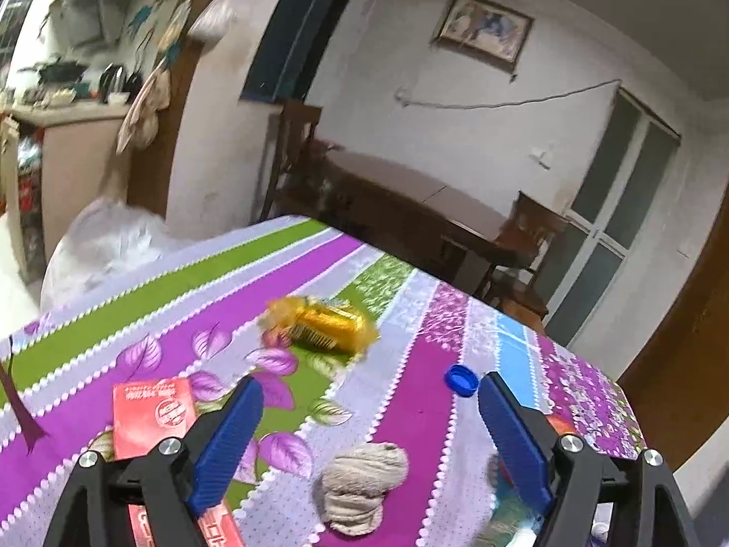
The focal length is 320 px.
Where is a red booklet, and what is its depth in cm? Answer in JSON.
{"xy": [148, 411], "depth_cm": 14.3}
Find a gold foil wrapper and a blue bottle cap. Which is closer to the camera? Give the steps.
Gold foil wrapper: pixel (321, 324), depth ≈ 29.5 cm
Blue bottle cap: pixel (459, 378), depth ≈ 33.4 cm
Comparison: 29.5 < 33.4
Closer to the camera: gold foil wrapper
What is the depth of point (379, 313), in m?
0.404
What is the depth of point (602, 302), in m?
2.055
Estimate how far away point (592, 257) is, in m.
1.993
